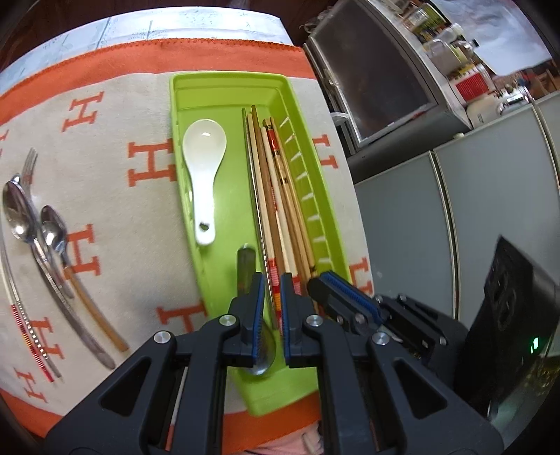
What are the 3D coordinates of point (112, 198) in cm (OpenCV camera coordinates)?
(-13.5, -1.8, 14.3)

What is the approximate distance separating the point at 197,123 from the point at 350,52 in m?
0.65

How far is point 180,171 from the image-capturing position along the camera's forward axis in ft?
0.43

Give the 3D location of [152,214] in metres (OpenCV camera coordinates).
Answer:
(-0.099, -0.005, 0.156)

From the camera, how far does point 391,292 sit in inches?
21.58

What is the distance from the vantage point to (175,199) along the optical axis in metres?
0.17

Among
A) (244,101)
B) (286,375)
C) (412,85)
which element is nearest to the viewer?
(286,375)

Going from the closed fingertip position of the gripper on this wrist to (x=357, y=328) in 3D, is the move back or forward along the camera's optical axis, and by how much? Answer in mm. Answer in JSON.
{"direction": "back", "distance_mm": 26}

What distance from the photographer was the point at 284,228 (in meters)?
0.19

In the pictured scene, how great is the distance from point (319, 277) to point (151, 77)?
0.846 ft

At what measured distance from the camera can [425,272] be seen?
0.44 metres

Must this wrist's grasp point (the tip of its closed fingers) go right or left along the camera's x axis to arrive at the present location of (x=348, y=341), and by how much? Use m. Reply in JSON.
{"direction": "right", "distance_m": 0.027}

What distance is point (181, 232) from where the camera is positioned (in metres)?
0.16

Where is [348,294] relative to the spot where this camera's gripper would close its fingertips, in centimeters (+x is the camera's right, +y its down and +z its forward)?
(4.9, 1.4, -0.1)

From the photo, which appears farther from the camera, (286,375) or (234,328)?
(286,375)

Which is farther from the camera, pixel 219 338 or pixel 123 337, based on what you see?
pixel 123 337

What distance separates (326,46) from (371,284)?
79.6 centimetres

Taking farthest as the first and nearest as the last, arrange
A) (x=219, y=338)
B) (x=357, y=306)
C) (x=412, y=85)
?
(x=412, y=85), (x=357, y=306), (x=219, y=338)

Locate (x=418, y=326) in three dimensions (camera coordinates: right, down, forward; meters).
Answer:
(0.091, 0.067, 0.102)

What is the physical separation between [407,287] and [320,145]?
0.50 metres

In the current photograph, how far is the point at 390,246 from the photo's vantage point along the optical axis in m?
0.55

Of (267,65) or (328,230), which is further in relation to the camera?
(267,65)

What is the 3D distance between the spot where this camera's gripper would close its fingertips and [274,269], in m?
0.05

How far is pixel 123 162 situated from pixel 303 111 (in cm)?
20.1

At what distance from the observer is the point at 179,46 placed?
0.19m

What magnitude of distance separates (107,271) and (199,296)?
8.2cm

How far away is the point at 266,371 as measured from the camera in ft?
0.54
